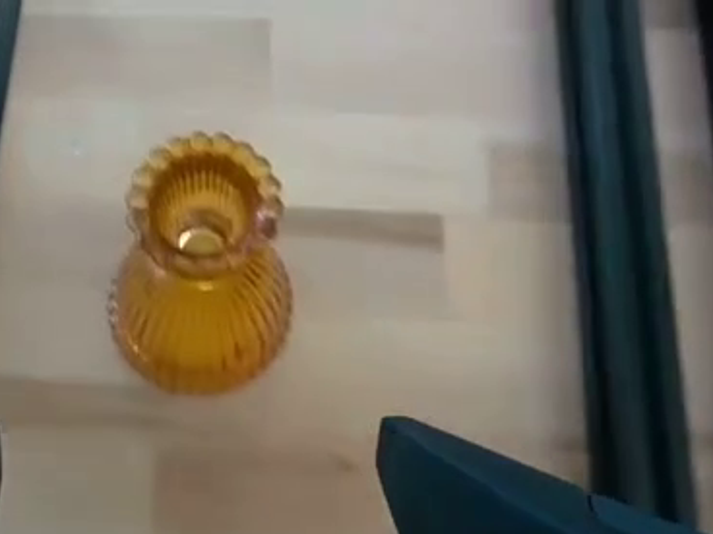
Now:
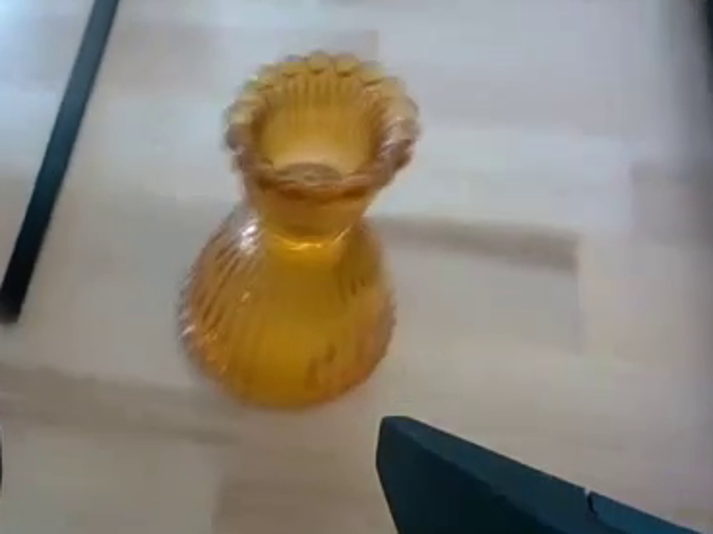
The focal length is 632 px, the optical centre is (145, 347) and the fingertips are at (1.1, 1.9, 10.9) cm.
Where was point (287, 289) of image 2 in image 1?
[196, 310]
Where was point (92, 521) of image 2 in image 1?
[54, 504]
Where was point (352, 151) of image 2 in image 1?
[234, 216]
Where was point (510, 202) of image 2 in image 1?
[384, 186]
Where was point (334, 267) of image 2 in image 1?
[232, 291]
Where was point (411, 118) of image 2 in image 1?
[275, 195]
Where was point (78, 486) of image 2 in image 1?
[39, 476]
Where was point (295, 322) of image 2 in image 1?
[205, 332]
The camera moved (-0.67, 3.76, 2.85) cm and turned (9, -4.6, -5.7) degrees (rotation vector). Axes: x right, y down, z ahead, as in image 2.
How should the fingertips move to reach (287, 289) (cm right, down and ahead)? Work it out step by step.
In image 1: (196, 310)
Lens distortion: small
With the camera's turn undone = (196, 310) rotated by (-9, 4.6, 5.7) degrees = (246, 417)
Shift in y = 417 − 289 = 128 px
Pixels from centre = 417 − 347 = 70 px
Depth = (focal length × move down − pixels from centre × move ahead) ÷ shift = (632 × 3.76 − 70 × 2.85) ÷ 128 = (2376.32 − 199.5) ÷ 128 = 2176.82 ÷ 128 = 17.0 cm
Right of the camera = (x − centre x) × depth ÷ focal length = (287 − 145) × 17.0 ÷ 632 = 3.8 cm
Down from the camera = (y − centre y) × depth ÷ focal length = (289 − 347) × 17.0 ÷ 632 = -1.6 cm
From the fingertips = (right, down, depth) − fingertips = (3.8, -1.6, 17.0) − (1.1, 1.9, 10.9) = (2.7, -3.5, 6.1) cm
Between the fingers? no
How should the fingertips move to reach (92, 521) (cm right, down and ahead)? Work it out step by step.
In image 1: (54, 504)
Lens distortion: small
With the camera's turn undone = (54, 504) rotated by (-9, 4.6, 5.7) degrees = (81, 604)
Shift in y = 604 − 521 = 83 px
Pixels from centre = 604 − 347 = 257 px
Depth = (focal length × move down − pixels from centre × move ahead) ÷ shift = (632 × 3.76 − 257 × 2.85) ÷ 83 = (2376.32 − 732.45) ÷ 83 = 1643.87 ÷ 83 = 19.8 cm
Right of the camera = (x − centre x) × depth ÷ focal length = (92 − 145) × 19.8 ÷ 632 = -1.7 cm
Down from the camera = (y − centre y) × depth ÷ focal length = (521 − 347) × 19.8 ÷ 632 = 5.5 cm
From the fingertips = (right, down, depth) − fingertips = (-1.7, 5.5, 19.8) − (1.1, 1.9, 10.9) = (-2.8, 3.6, 8.9) cm
Between the fingers? no
